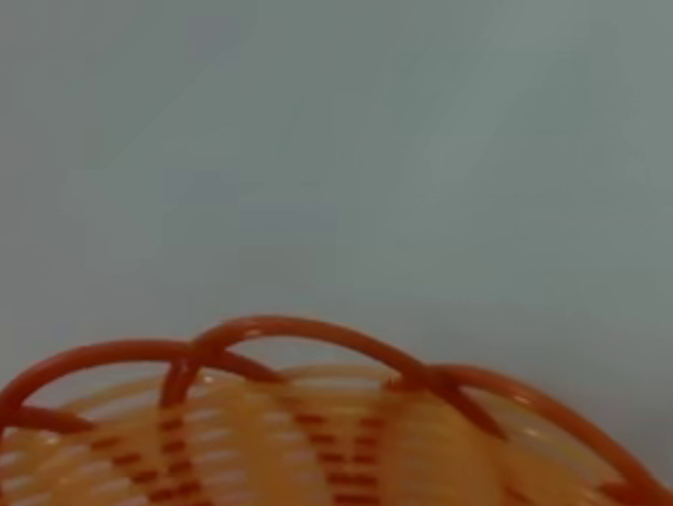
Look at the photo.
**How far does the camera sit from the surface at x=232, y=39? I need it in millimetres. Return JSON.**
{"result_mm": 293}

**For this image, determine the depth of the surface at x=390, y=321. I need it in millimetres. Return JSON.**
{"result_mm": 262}

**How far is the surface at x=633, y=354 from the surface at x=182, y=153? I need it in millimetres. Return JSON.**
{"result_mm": 96}

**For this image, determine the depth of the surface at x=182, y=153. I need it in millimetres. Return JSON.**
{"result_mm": 285}

